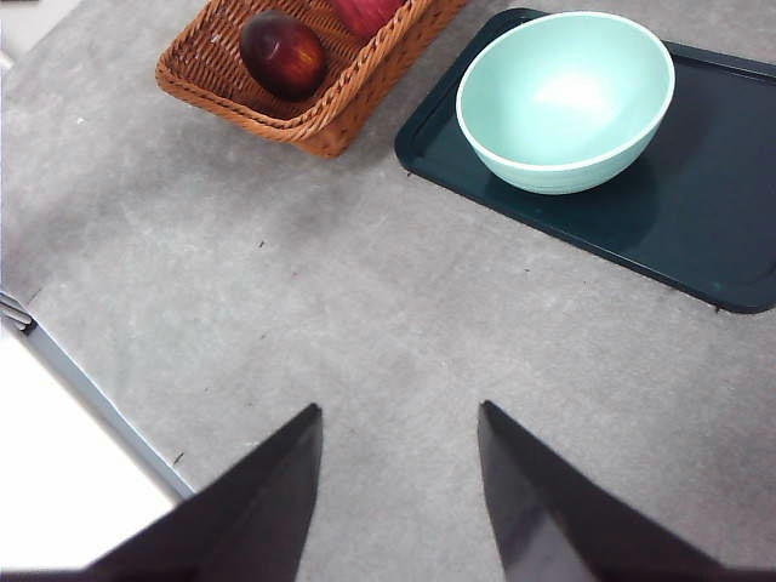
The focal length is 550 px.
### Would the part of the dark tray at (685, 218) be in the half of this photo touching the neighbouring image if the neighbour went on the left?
no

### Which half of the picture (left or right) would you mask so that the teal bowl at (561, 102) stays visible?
left

